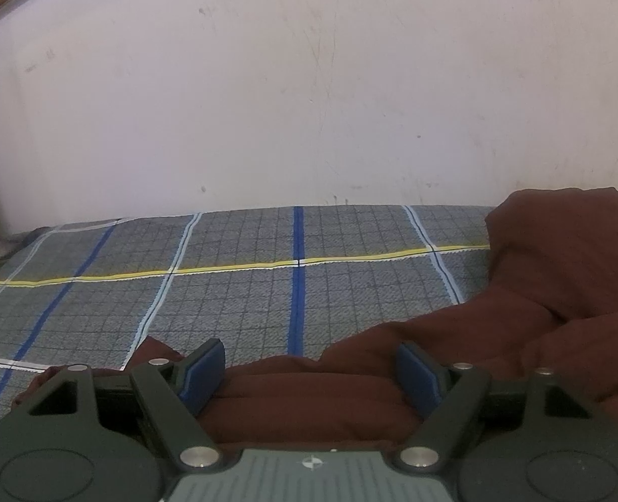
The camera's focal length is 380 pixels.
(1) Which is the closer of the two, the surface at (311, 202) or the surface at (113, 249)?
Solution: The nearer to the camera, of the surface at (311, 202) and the surface at (113, 249), is the surface at (113, 249).
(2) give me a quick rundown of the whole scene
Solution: The camera looks over a gripper at a bed-like surface covered with a grey checked sheet that has blue, white and yellow stripes. A reddish-brown cloth is bunched up across the near side and rises on the right. Behind it is a plain, pale wall with some marks and scuffs.
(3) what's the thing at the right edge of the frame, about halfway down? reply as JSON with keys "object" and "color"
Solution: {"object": "bunched-up cloth or blanket", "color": "dark brown"}
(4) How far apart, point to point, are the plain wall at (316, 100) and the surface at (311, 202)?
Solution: The vector from the plain wall at (316, 100) to the surface at (311, 202) has a length of 10.6 centimeters.
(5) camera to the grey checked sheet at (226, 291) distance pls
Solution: Along the camera's viewing axis, the grey checked sheet at (226, 291) is 25.7 centimeters out.
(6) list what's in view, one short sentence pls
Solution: A grey checked sheet, a bunched brown cloth, a scuffed pale wall and the gripper's dark fingers with blue pads are in view.
